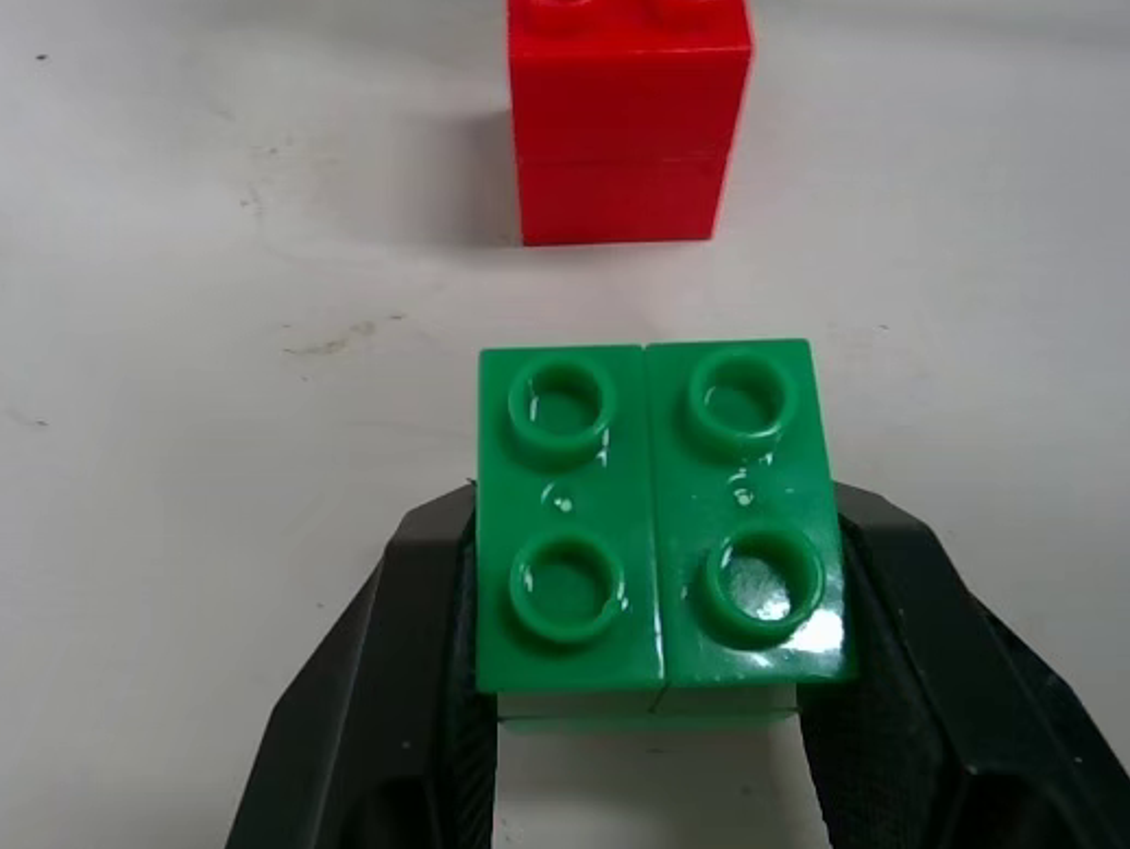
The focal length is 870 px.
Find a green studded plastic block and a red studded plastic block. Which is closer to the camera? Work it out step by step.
Green studded plastic block: at (640, 522), depth ≈ 7.7 cm
Red studded plastic block: at (629, 86), depth ≈ 10.7 cm
Depths: 7.7 < 10.7
Closer: green studded plastic block
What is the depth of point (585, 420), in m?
0.082
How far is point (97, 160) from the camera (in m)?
0.142
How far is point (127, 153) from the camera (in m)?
0.142
